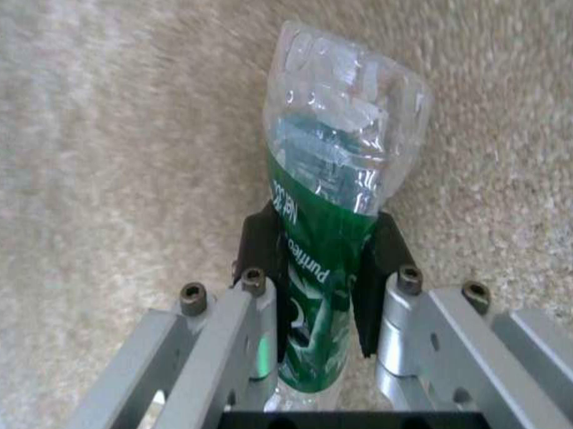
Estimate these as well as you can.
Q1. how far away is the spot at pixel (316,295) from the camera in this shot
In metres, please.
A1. 0.107

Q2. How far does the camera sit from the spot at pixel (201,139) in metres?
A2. 0.167

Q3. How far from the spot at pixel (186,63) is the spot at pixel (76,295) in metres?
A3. 0.158

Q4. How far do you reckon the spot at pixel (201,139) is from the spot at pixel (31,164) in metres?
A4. 0.137

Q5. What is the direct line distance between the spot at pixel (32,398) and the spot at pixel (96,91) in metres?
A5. 0.230

